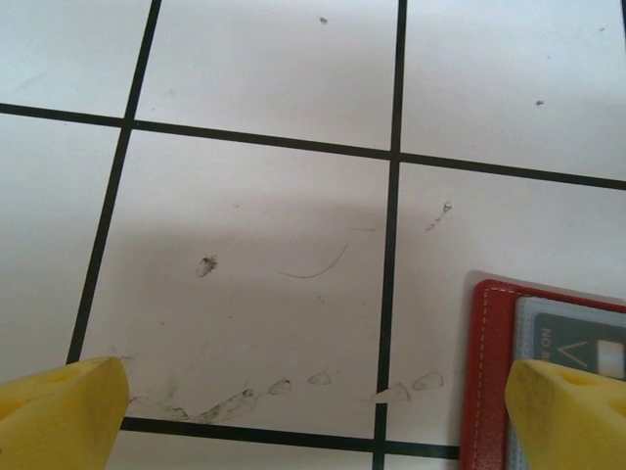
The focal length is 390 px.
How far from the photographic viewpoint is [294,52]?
153mm

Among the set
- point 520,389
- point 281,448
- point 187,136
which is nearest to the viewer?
point 520,389

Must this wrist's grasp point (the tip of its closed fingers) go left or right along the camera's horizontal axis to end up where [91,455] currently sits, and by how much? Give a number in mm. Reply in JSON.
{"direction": "left", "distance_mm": 48}

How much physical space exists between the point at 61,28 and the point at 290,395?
0.161 metres

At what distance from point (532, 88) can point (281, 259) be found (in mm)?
124

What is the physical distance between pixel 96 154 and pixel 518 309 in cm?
15.5

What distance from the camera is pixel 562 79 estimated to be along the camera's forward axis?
158mm

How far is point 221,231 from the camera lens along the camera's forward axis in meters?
0.134

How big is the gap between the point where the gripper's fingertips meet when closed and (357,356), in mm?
37

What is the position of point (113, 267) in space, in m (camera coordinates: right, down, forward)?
(-0.066, 0.010, 0.129)

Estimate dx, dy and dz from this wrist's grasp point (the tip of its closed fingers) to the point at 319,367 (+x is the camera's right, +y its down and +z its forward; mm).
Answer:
(1, 8, 33)

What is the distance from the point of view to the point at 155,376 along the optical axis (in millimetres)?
122

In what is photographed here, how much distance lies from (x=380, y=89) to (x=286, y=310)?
0.303ft

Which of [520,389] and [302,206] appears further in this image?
[302,206]

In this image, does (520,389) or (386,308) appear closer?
(520,389)

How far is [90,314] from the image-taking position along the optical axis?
0.411 ft

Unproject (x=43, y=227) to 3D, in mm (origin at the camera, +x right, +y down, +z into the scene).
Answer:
(-91, -3, 130)

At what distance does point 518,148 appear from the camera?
0.150 meters

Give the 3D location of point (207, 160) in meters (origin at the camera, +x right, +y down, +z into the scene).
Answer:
(-0.037, -0.028, 0.140)

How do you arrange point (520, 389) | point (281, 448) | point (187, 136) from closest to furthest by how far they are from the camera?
point (520, 389) < point (281, 448) < point (187, 136)

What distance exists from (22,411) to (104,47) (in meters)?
0.135

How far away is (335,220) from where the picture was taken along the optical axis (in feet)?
0.453

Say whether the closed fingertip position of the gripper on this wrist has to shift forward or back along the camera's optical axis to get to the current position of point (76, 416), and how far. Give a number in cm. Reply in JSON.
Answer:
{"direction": "back", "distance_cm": 1.7}

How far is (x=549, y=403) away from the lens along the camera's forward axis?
7.8 centimetres

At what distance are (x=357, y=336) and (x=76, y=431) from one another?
8.2 cm

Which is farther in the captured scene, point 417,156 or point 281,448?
point 417,156

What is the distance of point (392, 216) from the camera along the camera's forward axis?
140 mm
